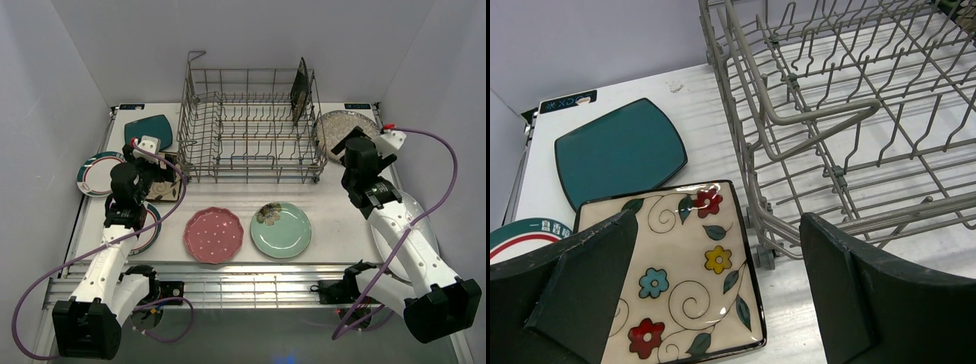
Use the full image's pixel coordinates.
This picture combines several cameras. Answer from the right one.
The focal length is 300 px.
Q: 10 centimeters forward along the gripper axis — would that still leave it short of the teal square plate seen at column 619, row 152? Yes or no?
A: Yes
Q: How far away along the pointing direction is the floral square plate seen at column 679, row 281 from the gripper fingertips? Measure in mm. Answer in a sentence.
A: Along the tool axis, the floral square plate seen at column 679, row 281 sits beyond the tool tip by 49 millimeters.
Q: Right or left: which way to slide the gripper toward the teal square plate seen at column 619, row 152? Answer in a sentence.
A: In this image, the teal square plate seen at column 619, row 152 sits on the gripper's left.
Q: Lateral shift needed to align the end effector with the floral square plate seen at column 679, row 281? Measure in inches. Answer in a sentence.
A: The side-to-side move that centers the gripper on the floral square plate seen at column 679, row 281 is 1.9 inches to the left.
